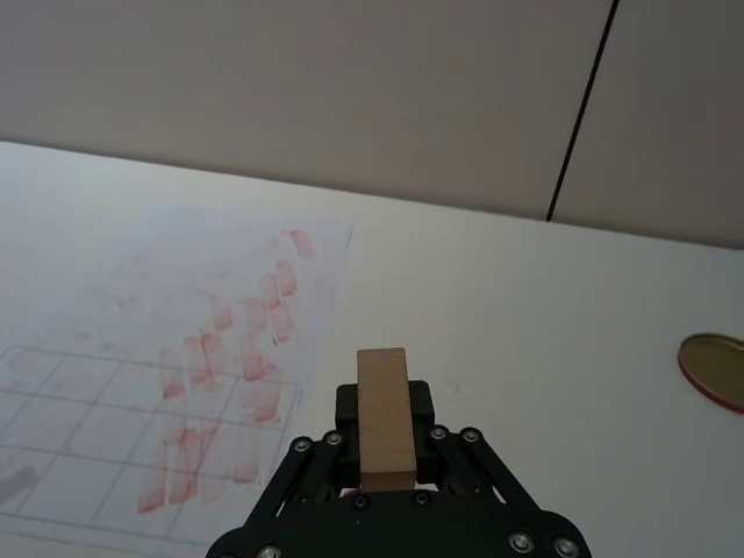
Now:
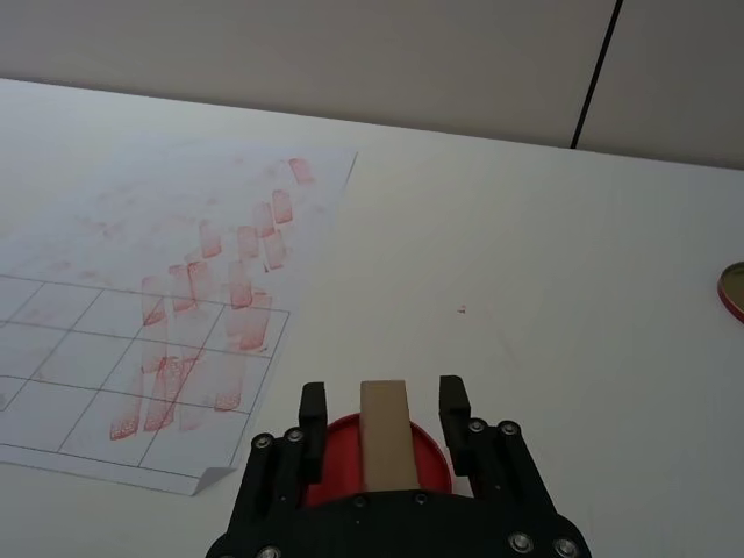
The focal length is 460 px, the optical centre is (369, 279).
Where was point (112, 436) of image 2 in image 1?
[140, 509]
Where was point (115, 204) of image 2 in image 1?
[129, 274]
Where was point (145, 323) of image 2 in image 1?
[165, 396]
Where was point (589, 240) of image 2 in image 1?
[565, 311]
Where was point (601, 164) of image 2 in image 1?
[573, 237]
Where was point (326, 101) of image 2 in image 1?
[323, 173]
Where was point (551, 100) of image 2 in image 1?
[528, 179]
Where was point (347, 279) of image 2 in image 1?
[349, 351]
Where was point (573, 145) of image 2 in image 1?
[549, 218]
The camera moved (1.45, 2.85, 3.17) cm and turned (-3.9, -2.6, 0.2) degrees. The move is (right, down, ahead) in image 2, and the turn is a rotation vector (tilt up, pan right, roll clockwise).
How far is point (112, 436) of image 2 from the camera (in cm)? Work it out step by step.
In image 1: (140, 509)
Lens distortion: small
Corrected for the turn = (140, 509) rotated by (3.9, 2.6, -0.2) degrees = (173, 468)
Shift in x = 173 - 112 = 61 px
Pixels from centre = 173 - 369 = -196 px
Depth = (focal length · move right - pixels from centre · move ahead) / shift = (460 · 1.45 - (-196) · 3.17) / 61 = (667 - (-621.32)) / 61 = 1288.32 / 61 = 21.1 cm
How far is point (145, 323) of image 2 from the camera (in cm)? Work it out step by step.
In image 1: (165, 396)
Lens distortion: small
Corrected for the turn = (165, 396) rotated by (3.9, 2.6, -0.2) degrees = (193, 362)
Shift in x = 193 - 145 = 48 px
Pixels from centre = 193 - 369 = -176 px
Depth = (focal length · move right - pixels from centre · move ahead) / shift = (460 · 1.45 - (-176) · 3.17) / 48 = (667 - (-557.92)) / 48 = 1224.92 / 48 = 25.5 cm
